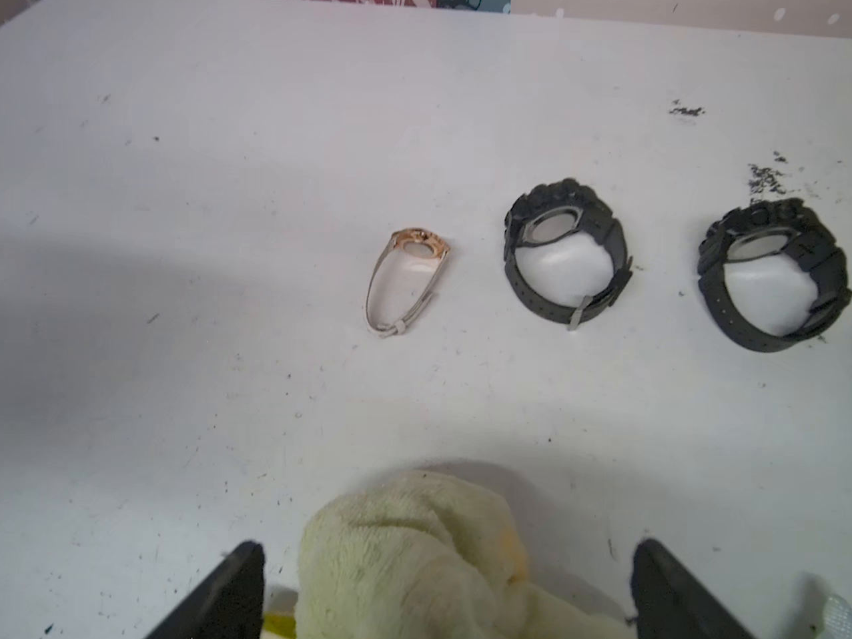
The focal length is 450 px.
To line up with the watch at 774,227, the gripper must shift right.
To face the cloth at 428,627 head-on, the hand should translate 0.007 meters left and 0.046 meters down.
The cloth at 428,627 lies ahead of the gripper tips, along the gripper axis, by 0.014 meters.
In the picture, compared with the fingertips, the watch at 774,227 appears higher.
